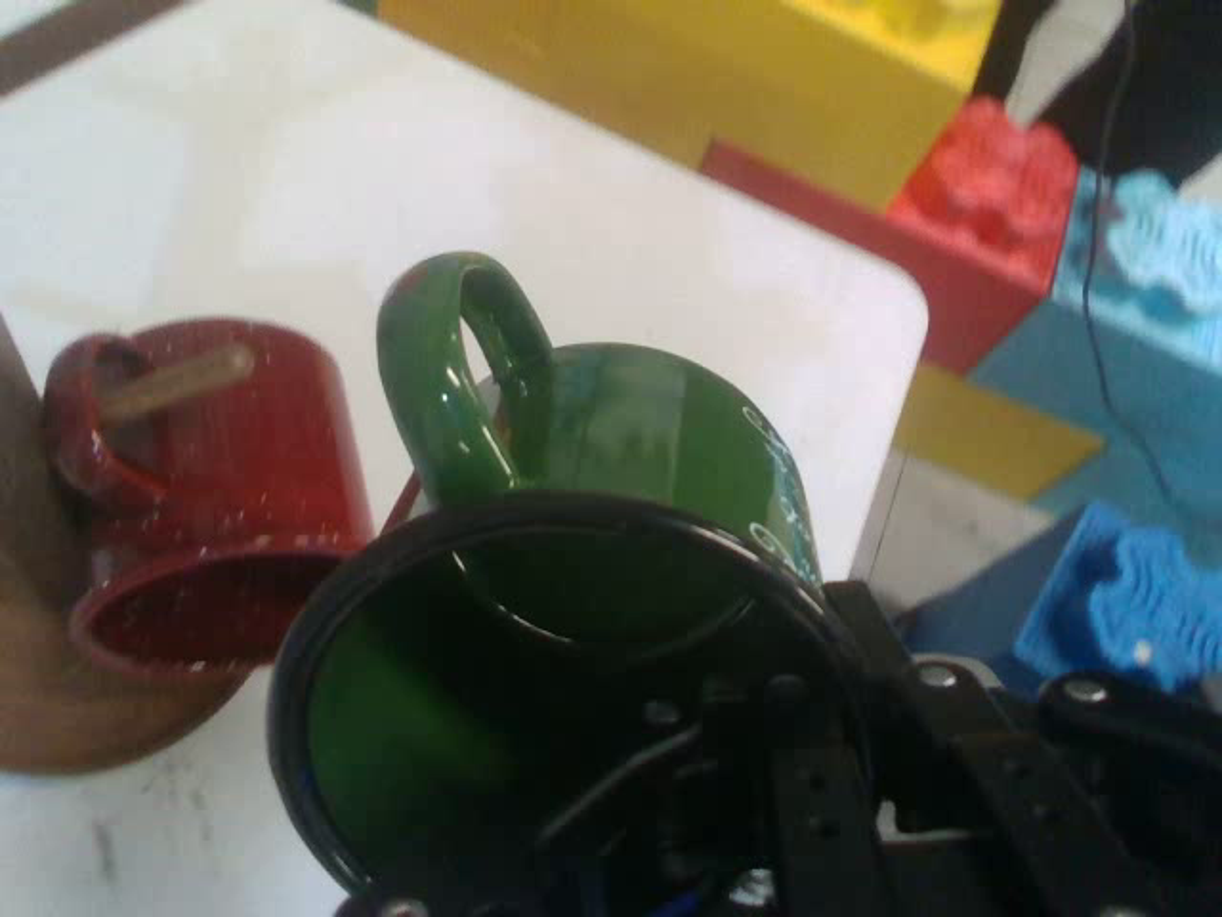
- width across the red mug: 80 millimeters.
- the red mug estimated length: 121 millimeters.
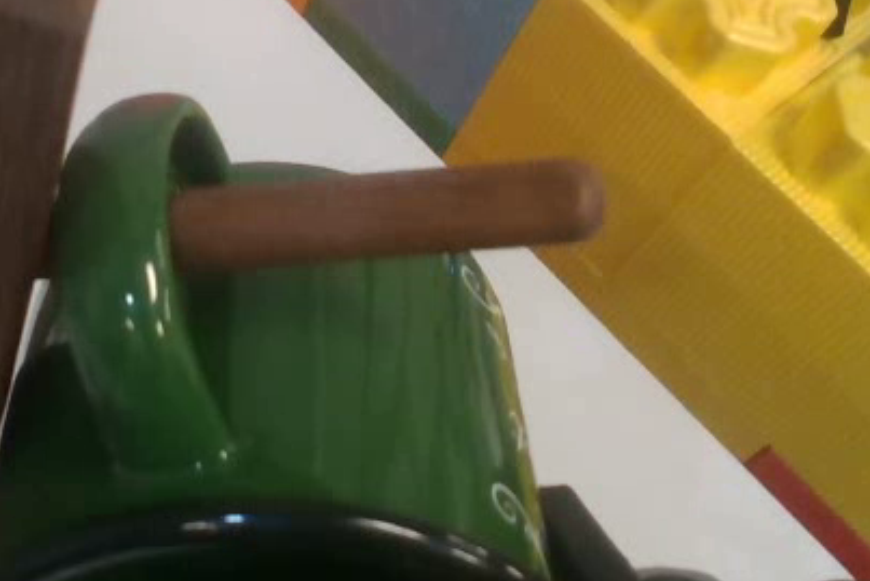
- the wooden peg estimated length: 46 millimeters.
